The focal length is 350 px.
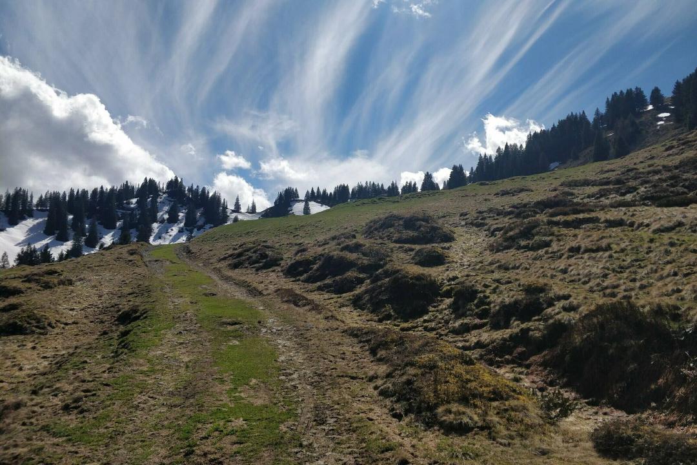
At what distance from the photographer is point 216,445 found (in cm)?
1194

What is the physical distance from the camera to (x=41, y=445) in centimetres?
1164

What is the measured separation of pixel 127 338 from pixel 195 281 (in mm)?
25750

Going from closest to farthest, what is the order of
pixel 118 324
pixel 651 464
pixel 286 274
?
1. pixel 651 464
2. pixel 118 324
3. pixel 286 274

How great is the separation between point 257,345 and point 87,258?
202ft

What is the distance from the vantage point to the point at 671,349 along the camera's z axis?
14312 millimetres

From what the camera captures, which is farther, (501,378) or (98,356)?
(98,356)

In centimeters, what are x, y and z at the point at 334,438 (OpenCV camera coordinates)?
(-51, 749, 1273)

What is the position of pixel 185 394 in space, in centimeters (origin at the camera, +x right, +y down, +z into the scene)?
(-737, 734, 1579)

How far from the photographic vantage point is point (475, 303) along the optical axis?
26844 mm

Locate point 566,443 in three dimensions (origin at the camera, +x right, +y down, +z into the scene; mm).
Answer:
(7273, 7036, 11656)

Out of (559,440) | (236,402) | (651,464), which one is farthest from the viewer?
(236,402)

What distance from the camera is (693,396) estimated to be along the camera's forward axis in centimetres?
1185

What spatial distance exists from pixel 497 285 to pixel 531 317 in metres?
6.75

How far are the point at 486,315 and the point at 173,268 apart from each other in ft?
171

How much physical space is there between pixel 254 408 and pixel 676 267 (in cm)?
2566

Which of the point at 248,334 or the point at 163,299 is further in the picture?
the point at 163,299

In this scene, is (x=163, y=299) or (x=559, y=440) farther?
(x=163, y=299)

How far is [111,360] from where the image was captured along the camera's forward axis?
1988cm

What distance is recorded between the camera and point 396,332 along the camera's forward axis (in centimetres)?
2373

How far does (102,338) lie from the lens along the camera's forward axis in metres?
24.7

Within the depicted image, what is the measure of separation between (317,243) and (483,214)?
105 feet

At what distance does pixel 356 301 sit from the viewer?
3516cm
